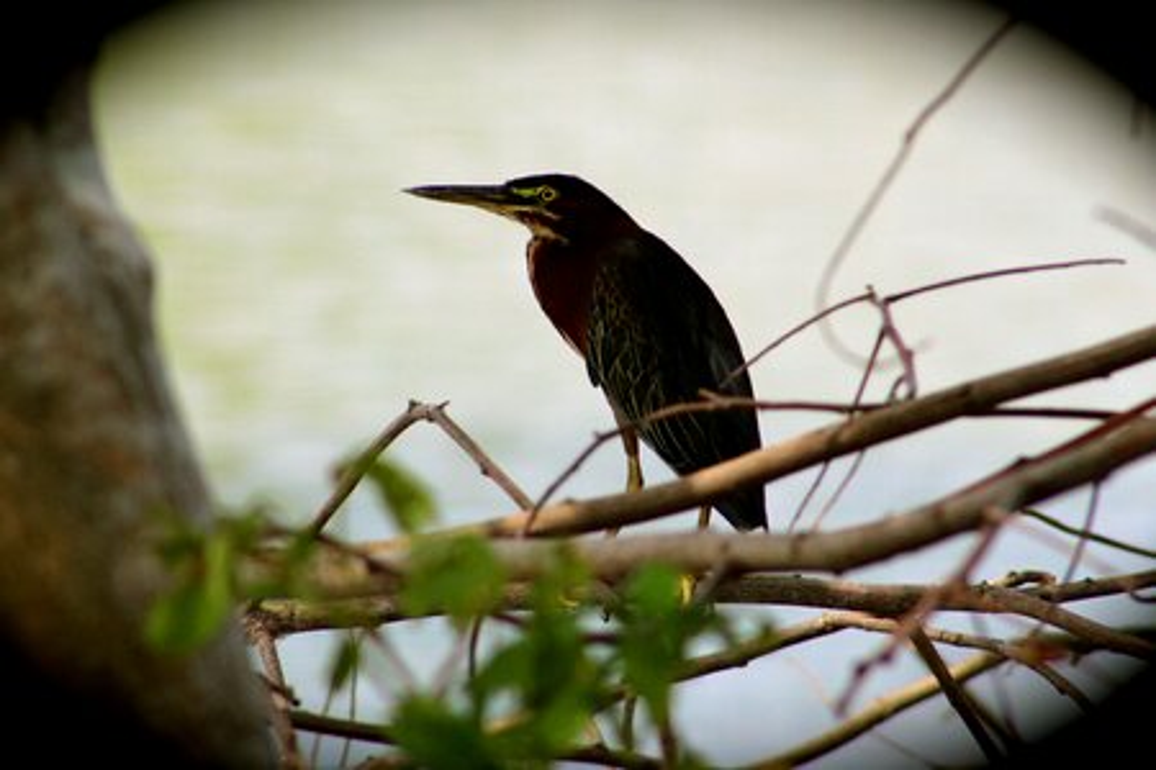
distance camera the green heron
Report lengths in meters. 1.43 m
